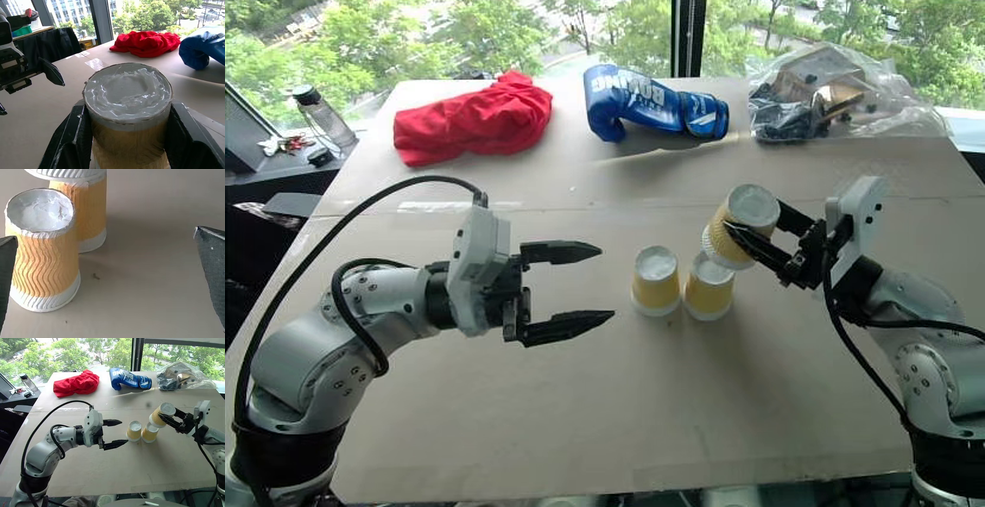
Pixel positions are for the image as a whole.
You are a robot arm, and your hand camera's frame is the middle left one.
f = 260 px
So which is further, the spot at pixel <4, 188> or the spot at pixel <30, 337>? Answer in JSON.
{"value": "spot at pixel <4, 188>"}
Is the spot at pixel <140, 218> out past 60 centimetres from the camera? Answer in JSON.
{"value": false}
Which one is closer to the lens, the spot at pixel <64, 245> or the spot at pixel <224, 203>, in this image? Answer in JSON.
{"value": "spot at pixel <64, 245>"}
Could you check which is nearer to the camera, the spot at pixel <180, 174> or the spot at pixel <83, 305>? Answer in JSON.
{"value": "spot at pixel <83, 305>"}
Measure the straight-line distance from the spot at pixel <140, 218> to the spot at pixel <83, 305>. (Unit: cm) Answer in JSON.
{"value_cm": 13.6}
